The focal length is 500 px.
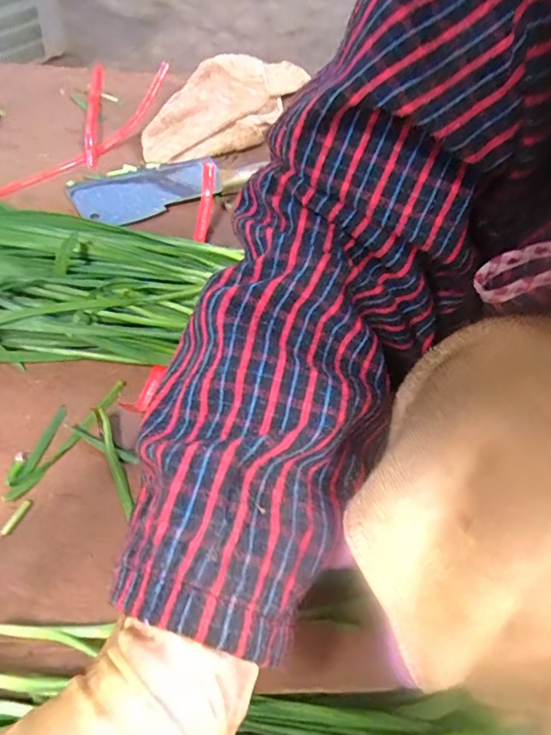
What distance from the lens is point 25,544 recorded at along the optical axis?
32.1 cm

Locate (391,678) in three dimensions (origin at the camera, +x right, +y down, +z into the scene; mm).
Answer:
(68, 183, 294)

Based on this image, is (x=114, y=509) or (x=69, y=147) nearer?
(x=114, y=509)

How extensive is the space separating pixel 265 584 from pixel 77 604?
190 millimetres

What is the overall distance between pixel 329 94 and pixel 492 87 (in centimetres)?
6.4

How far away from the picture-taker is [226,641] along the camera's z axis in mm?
157

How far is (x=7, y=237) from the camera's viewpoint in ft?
1.372

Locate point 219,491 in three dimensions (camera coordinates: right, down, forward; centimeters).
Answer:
(-2.0, 4.4, 17.6)

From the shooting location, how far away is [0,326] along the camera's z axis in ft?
1.274

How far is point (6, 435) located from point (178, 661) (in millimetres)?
274

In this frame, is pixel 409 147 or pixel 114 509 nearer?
pixel 409 147

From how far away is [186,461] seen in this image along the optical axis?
18.3 cm

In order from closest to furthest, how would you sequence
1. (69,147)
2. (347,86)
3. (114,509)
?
(347,86)
(114,509)
(69,147)

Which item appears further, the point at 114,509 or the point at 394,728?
the point at 114,509

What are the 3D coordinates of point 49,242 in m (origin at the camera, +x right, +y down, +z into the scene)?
(-0.190, -0.105, 0.419)

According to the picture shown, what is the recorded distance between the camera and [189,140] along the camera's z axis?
60.8 centimetres

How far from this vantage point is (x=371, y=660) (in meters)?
0.298

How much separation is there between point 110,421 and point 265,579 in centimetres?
23.7

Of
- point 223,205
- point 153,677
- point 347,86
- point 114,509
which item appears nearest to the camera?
point 153,677

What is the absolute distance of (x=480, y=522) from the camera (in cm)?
18.4

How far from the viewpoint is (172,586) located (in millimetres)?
164

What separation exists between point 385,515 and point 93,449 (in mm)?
251

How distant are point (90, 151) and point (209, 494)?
56.8 centimetres
